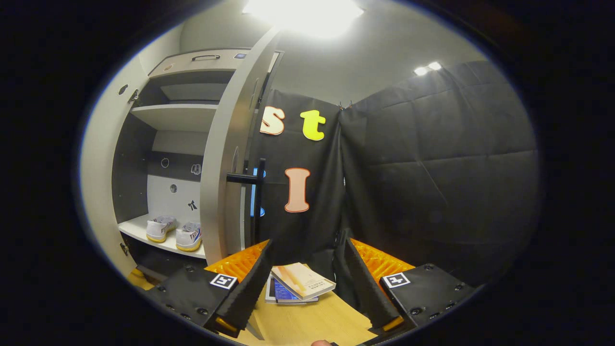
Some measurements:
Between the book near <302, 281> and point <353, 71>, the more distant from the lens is point <353, 71>.
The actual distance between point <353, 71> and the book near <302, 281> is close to 177.0 cm.
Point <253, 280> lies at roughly 7.4 cm from the camera.
